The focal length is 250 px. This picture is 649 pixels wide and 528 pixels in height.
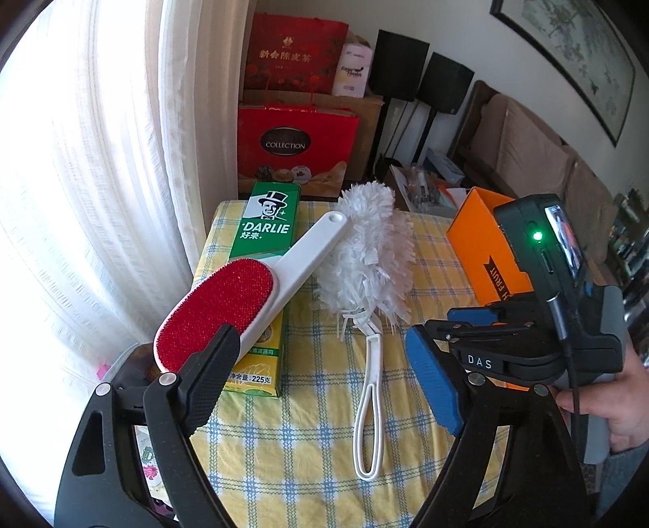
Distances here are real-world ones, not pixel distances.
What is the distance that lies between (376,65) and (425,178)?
0.39 m

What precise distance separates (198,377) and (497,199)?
407 millimetres

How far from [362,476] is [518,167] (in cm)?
109.7

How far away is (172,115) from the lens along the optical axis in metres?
0.19

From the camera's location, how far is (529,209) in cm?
9.3

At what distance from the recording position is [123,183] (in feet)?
0.68

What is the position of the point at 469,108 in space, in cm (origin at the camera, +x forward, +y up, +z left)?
(82.3, 68.8, -65.9)

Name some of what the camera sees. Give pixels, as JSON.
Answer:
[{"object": "sheer curtain", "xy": [102, 163]}]

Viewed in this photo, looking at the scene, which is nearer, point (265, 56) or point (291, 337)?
point (291, 337)

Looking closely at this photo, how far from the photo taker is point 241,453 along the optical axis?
0.463 ft

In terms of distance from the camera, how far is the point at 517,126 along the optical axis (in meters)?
0.67

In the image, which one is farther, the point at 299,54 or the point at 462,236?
the point at 299,54

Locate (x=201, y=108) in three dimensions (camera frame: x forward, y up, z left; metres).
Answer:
(0.297, 0.233, 0.183)

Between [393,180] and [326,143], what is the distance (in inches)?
10.16

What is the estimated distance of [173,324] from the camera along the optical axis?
5.43 inches

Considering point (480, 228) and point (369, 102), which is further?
point (369, 102)

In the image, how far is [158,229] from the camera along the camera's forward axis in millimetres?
286

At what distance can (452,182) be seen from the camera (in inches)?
34.27
